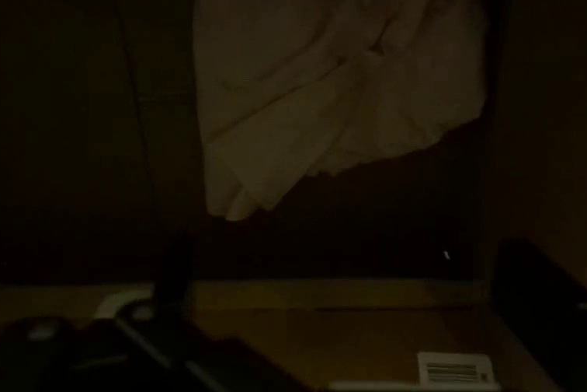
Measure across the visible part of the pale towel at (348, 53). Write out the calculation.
Real span ≈ 21.7 cm
Edges: (195, 63), (485, 46)
Apparent span = √((485 − 195)² + (63 − 46)²) = 290 px
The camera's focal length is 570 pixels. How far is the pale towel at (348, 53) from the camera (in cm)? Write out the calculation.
Depth = focal length × real span ÷ apparent span = 570 × 21.7 ÷ 290 = 42.7 cm
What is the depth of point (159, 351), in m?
0.103
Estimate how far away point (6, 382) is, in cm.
9.4
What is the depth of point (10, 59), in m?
0.482
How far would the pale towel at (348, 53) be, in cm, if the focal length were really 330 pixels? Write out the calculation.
Depth = focal length × real span ÷ apparent span = 330 × 21.7 ÷ 290 = 24.7 cm
